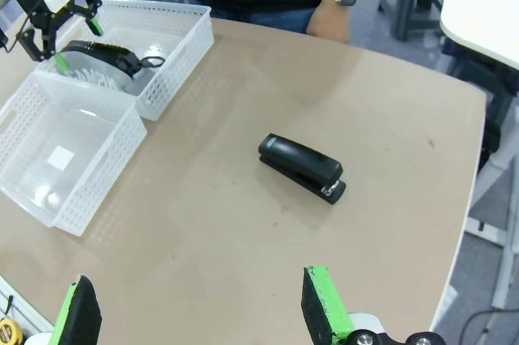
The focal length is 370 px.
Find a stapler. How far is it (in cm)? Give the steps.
Position in the image: (303, 168)
Opposite edges: (264, 139), (345, 189)
Apparent size = √((345 - 264)² + (189 - 139)²) = 95 px
Physical size ≈ 11.9 cm
Distance = focal length · physical size / apparent size = 370 · 11.9 / 95 = 46.3 cm
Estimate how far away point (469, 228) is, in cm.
121.4
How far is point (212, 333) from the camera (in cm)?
41.0
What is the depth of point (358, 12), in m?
1.833
